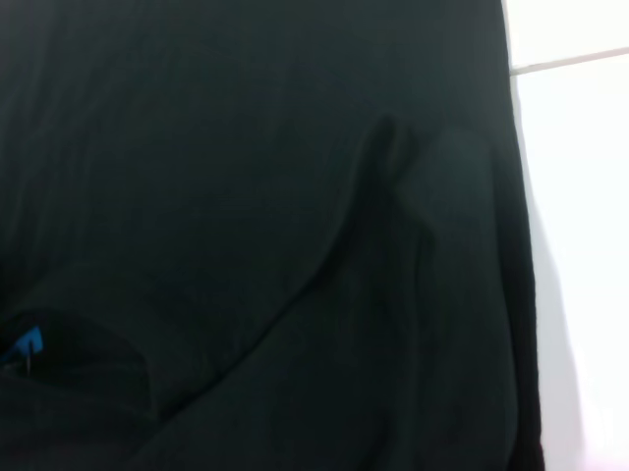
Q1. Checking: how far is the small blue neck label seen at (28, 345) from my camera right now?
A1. 11.8 in.

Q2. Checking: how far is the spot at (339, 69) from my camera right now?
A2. 12.6 in.

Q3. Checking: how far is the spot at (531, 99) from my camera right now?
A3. 10.6 in.

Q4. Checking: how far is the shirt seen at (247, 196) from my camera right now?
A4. 11.8 in.

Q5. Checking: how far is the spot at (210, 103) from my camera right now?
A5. 13.5 in.

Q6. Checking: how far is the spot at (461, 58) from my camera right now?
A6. 11.6 in.

